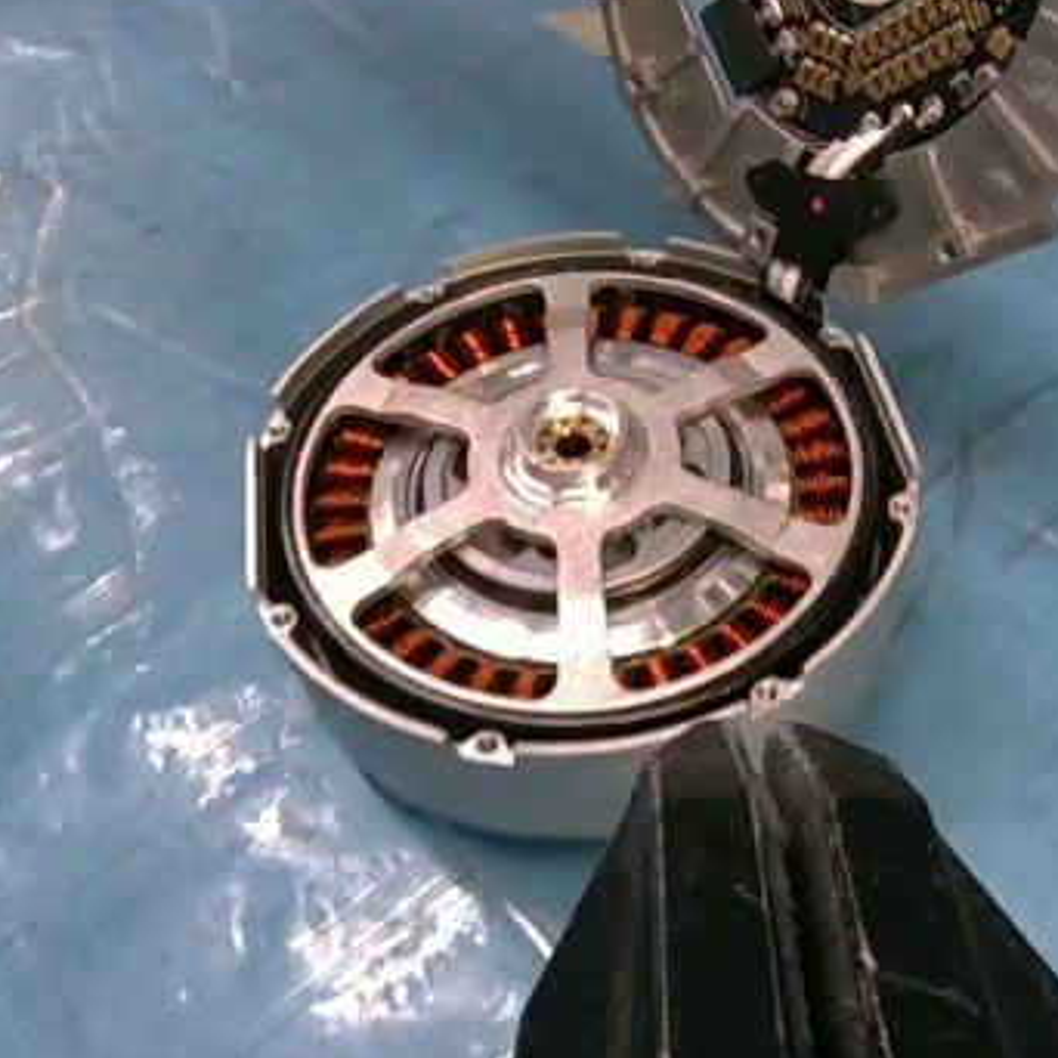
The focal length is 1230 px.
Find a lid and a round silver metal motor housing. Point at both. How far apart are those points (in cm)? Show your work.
Lid: at (895, 81), depth ~ 16.9 cm
Round silver metal motor housing: at (586, 499), depth ~ 16.7 cm
Difference in the image plane ~ 7.2 cm
Depth difference = 16.9 - 16.7 = 0.2 cm
Total distance = sqrt(difference in the image plane**2 + depth difference**2) = sqrt(7.2**2 + 0.2**2) = 7.2 cm
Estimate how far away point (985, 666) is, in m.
0.19
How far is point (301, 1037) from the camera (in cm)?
16.5
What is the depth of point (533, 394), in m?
0.18
